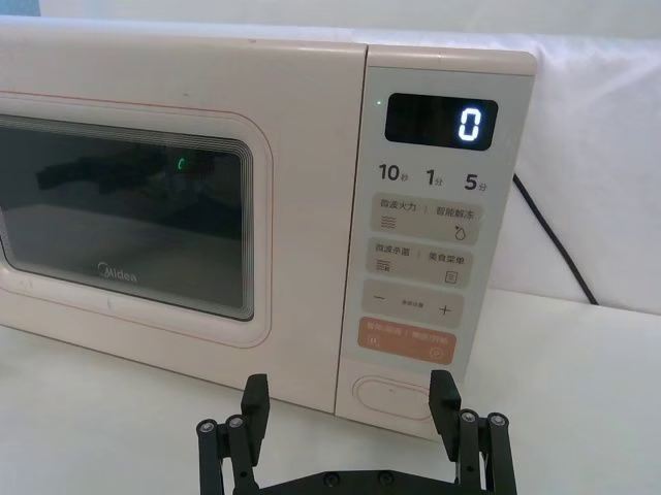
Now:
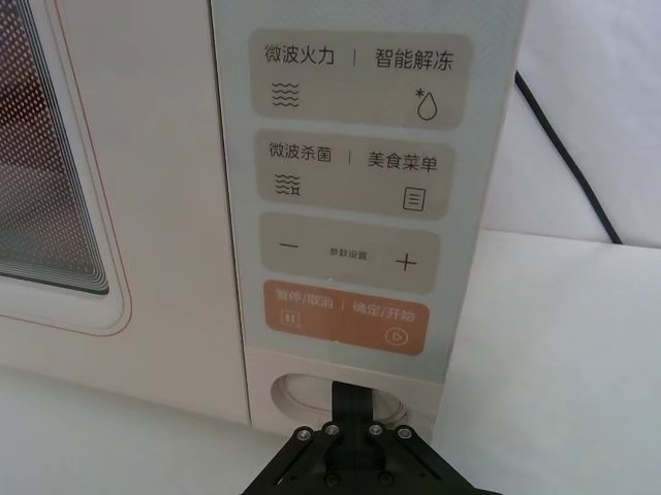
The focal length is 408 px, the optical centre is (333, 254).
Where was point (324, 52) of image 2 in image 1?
[411, 205]
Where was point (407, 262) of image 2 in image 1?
[445, 310]
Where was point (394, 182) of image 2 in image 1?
[441, 267]
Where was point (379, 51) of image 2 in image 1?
[438, 207]
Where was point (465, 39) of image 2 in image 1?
[479, 207]
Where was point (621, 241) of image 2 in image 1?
[597, 303]
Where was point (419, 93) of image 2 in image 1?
[457, 227]
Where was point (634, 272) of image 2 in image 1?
[606, 329]
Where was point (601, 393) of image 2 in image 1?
[571, 411]
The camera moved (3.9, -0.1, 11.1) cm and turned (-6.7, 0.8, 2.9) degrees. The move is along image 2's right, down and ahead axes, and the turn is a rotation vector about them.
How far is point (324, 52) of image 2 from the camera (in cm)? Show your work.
Match in image 1: (411, 205)
Lens distortion: small
Corrected for the turn = (411, 205) rotated by (6.7, -0.8, -2.9) degrees = (403, 152)
Parallax in y = 152 − 52 = 100 px
Pixels from centre = 152 − 254 = -102 px
Depth = (focal length × move down − pixels from centre × move ahead) / parallax = (408 × (-0.1) − (-102) × 11.1) / 100 = (-40.8 − (-1132.2)) / 100 = 1091.4 / 100 = 10.9 cm
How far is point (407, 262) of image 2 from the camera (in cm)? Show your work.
Match in image 1: (445, 310)
Lens distortion: small
Corrected for the turn = (445, 310) rotated by (6.7, -0.8, -2.9) degrees = (439, 256)
Parallax in x = 439 − 407 = 32 px
Pixels from centre = 439 − 333 = 106 px
Depth = (focal length × move right − pixels from centre × move ahead) / parallax = (408 × 3.9 − 106 × 11.1) / 32 = (1591.2 − 1176.6) / 32 = 414.6 / 32 = 13.0 cm
